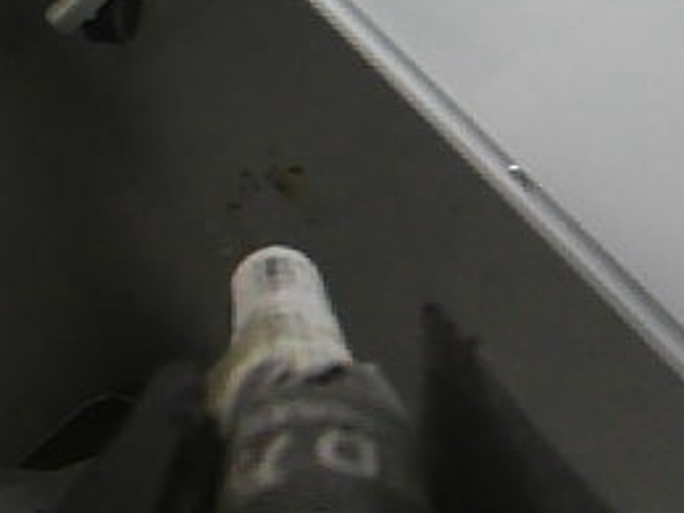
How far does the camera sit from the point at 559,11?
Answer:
38.2 centimetres
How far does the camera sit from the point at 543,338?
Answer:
111.2 centimetres
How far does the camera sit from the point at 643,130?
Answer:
38.0 centimetres
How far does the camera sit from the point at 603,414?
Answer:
108.5 centimetres
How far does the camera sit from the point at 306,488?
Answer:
10.0 centimetres
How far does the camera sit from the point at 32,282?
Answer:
128.3 centimetres
